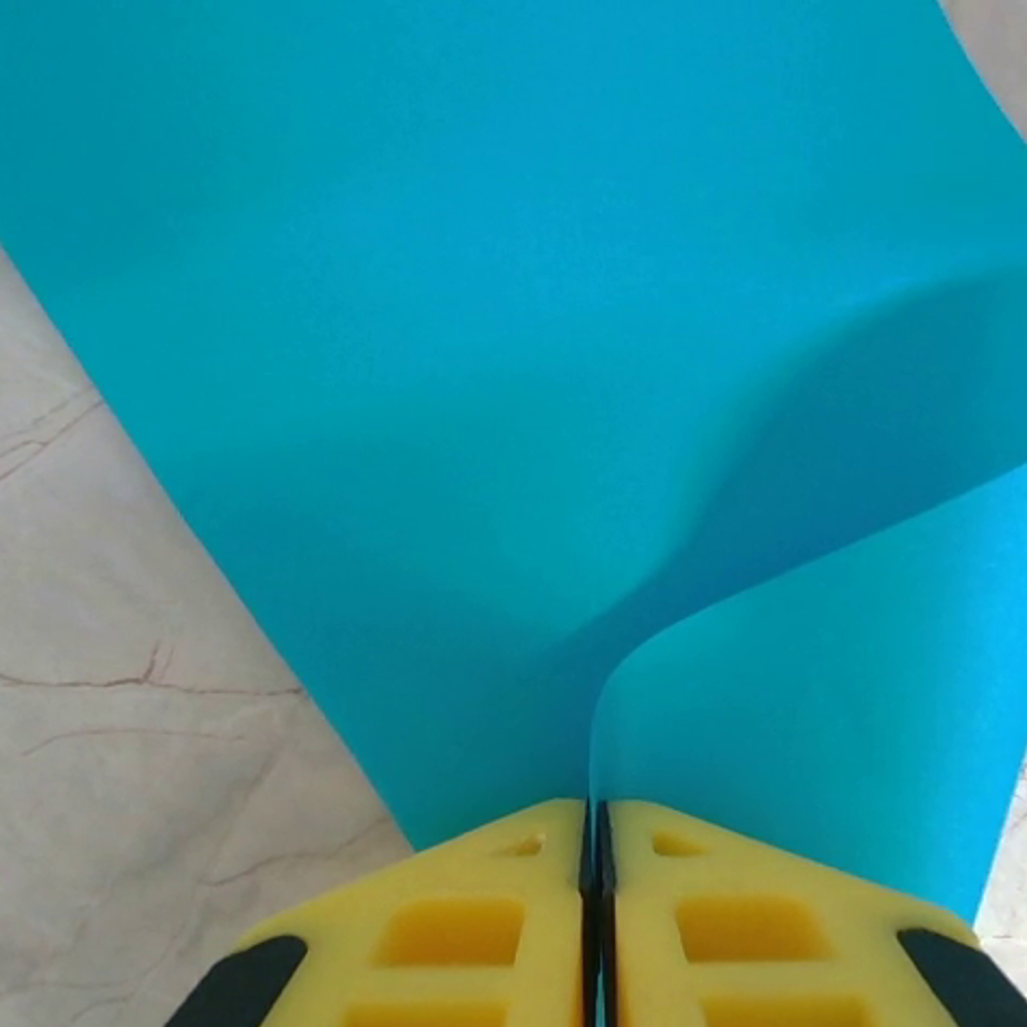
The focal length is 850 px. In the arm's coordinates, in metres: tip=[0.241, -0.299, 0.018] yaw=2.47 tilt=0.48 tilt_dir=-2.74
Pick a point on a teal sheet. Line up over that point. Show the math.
Teal sheet: pixel (653, 362)
Where the gripper would land: (593, 838)
Gap right in the image ≈ 0.007 m
Gap up in the image ≈ 0.052 m
Image right, in the arm's axes = (cos(yaw), sin(yaw)) = (cos(2.47), sin(2.47)) = (-0.783, 0.622)
Image up, in the arm's axes = (-sin(yaw), cos(yaw)) = (-0.622, -0.783)
Move = gap right · image right + gap up · image up = 0.007 · (-0.783, 0.622) + 0.052 · (-0.622, -0.783) = (-0.038, -0.036) m
New position = tip + move = (0.241, -0.299) + (-0.038, -0.036) = (0.203, -0.335) m
Length of the move = √((-0.038)² + (-0.036)²) = 0.052 m
Already lined up (within 0.02 m)? 0.052 ≥ 0.02, so no
